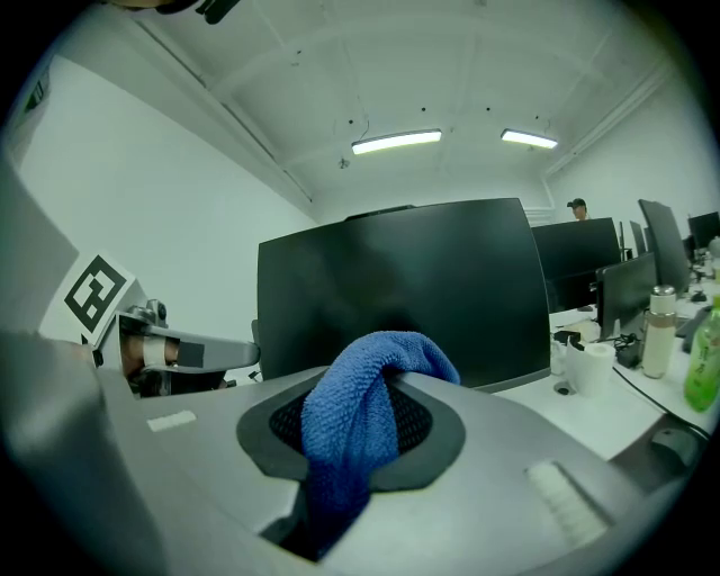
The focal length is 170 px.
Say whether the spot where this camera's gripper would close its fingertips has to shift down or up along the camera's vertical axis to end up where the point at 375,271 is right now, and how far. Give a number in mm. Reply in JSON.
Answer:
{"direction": "up", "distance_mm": 72}

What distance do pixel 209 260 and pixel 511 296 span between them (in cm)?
161.4

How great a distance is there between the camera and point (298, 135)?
202.1cm

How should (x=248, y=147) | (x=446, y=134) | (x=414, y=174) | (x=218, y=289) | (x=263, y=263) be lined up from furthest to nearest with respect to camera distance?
1. (x=414, y=174)
2. (x=446, y=134)
3. (x=248, y=147)
4. (x=218, y=289)
5. (x=263, y=263)

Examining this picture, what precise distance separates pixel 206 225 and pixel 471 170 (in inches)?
169.99

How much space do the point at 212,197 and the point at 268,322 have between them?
60.48 inches

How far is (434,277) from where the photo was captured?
0.26 meters

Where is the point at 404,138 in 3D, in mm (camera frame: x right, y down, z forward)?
(574, -1816, 1723)

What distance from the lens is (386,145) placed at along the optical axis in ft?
6.01

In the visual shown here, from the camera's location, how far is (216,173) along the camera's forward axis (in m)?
1.11

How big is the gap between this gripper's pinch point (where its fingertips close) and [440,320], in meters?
0.19

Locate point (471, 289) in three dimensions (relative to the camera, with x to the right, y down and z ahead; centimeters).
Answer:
(17.9, 1.0, 24.0)

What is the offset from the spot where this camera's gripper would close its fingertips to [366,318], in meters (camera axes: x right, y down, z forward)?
(0.019, 0.005, 0.165)

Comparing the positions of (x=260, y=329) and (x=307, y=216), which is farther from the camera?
(x=307, y=216)

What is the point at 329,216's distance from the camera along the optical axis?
338.9cm

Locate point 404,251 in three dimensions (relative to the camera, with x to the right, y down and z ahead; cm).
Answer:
(7.5, -5.3, 27.3)

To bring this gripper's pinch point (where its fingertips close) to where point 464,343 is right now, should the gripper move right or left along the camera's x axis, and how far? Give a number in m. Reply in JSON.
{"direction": "right", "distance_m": 0.170}

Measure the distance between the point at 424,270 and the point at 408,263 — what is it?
28 mm

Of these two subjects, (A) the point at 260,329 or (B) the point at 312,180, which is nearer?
(A) the point at 260,329

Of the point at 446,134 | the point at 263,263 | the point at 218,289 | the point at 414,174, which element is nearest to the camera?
the point at 263,263

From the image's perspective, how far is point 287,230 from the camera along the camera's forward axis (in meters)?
2.24

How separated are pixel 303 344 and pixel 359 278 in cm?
15.7

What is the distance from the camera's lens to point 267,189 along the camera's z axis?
1883mm

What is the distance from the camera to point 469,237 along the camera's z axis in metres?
0.25

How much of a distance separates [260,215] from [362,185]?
2.30 m

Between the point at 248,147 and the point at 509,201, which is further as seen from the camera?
the point at 248,147

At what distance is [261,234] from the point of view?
170.1cm
